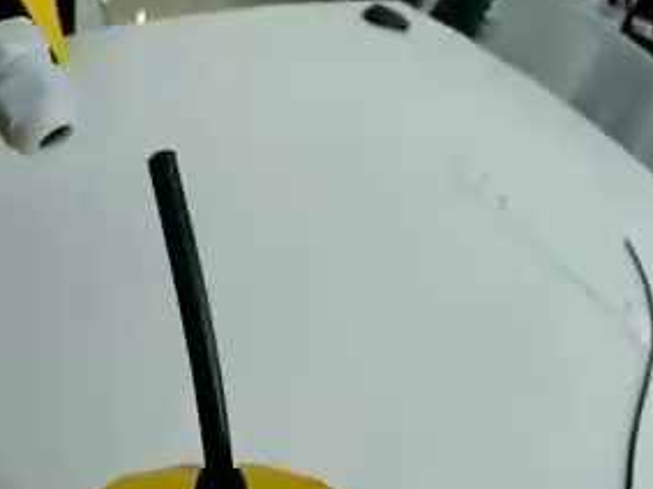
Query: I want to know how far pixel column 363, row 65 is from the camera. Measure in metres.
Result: 0.704
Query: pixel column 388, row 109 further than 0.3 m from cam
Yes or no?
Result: Yes.
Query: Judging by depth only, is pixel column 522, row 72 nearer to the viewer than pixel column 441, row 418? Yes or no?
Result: No.
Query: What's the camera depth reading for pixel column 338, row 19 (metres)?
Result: 0.848
